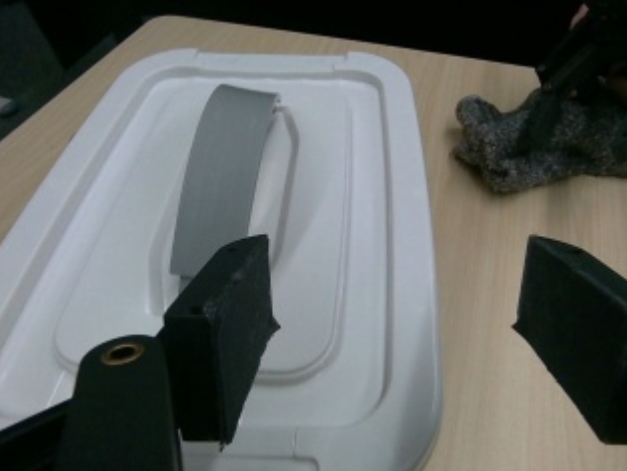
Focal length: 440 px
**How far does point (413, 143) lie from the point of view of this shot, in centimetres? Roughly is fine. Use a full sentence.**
In this image, the depth of point (413, 143) is roughly 21 centimeters.

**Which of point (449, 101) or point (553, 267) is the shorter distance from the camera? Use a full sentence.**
Checking point (449, 101) against point (553, 267), the one with less depth is point (553, 267).

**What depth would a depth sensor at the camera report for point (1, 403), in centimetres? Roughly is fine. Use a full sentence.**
In this image, the depth of point (1, 403) is roughly 15 centimeters.

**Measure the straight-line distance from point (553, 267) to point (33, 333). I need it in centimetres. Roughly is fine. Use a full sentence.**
The real-world distance between point (553, 267) and point (33, 333) is approximately 17 centimeters.

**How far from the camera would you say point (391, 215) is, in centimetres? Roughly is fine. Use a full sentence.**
The scene depth at point (391, 215) is 18 centimeters.

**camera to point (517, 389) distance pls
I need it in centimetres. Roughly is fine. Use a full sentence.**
From the lens, point (517, 389) is about 26 centimeters away.

